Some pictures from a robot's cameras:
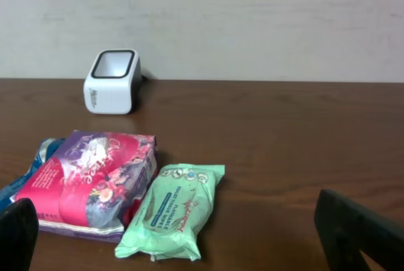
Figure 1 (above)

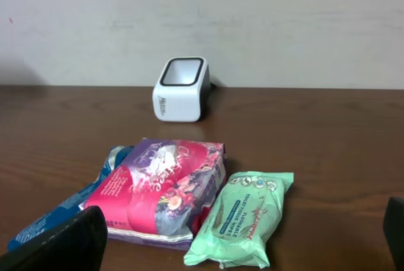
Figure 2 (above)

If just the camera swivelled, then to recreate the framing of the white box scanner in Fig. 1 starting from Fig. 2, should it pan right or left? right
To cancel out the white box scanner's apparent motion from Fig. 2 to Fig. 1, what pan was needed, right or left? left
